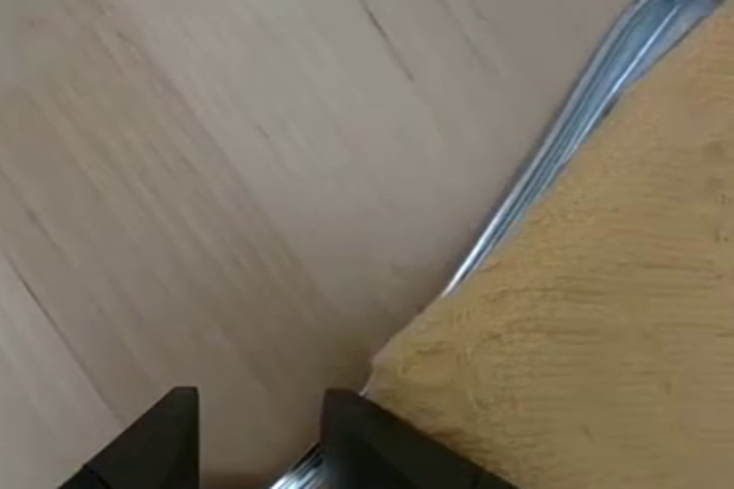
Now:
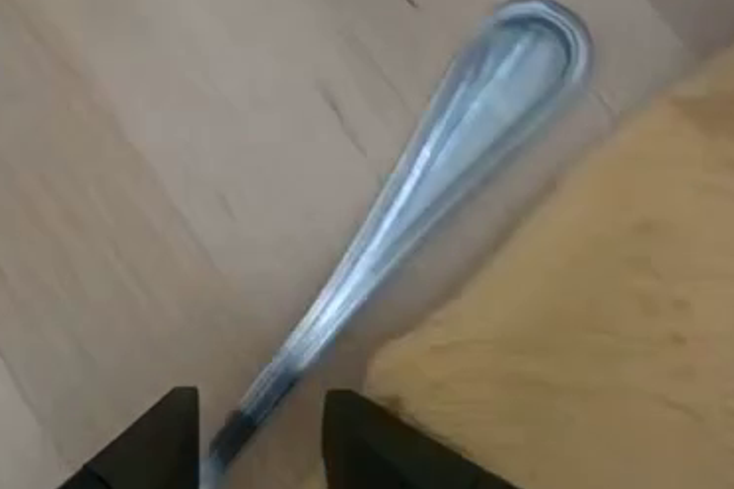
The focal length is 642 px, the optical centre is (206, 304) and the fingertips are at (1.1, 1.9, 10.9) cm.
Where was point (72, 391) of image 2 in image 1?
[114, 337]
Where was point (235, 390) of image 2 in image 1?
[288, 341]
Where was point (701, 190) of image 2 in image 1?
out of view
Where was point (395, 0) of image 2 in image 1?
out of view
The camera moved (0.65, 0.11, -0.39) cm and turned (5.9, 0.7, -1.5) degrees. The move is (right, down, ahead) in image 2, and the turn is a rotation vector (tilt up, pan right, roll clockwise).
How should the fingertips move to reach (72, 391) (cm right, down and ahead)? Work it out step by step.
Match in image 1: (114, 337)
Lens distortion: small
Corrected for the turn = (114, 337) rotated by (-5.9, -0.7, 1.5) degrees = (103, 401)
Parallax in x = 103 - 72 = 31 px
Pixels from centre = 103 - 206 = -103 px
Depth = (focal length · move right - pixels from centre · move ahead) / parallax = (642 · 0.65 - (-103) · (-0.39)) / 31 = (417.3 - 40.17) / 31 = 377.13 / 31 = 12.2 cm
Right of the camera = (x - centre x) · depth / focal length = (72 - 206) · 12.2 / 642 = -2.5 cm
Down from the camera = (y - centre y) · depth / focal length = (391 - 304) · 12.2 / 642 = 1.7 cm
From the fingertips = (right, down, depth) - fingertips = (-2.5, 1.7, 12.2) - (1.1, 1.9, 10.9) = (-3.6, -0.2, 1.3) cm
Would the fingertips close on that exact spot? maybe
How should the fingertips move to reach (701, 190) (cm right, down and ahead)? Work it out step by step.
Match in image 1: out of view, so can't triangulate
Depth by eye ≈ 9.6 cm
Right of the camera = (x - centre x) · depth / focal length = (701 - 206) · 9.6 / 642 = 7.4 cm
Down from the camera = (y - centre y) · depth / focal length = (190 - 304) · 9.6 / 642 = -1.7 cm
From the fingertips = (right, down, depth) - fingertips = (7.4, -1.7, 9.6) - (1.1, 1.9, 10.9) = (6.3, -3.6, -1.3) cm
Would the fingertips close on that exact spot? no
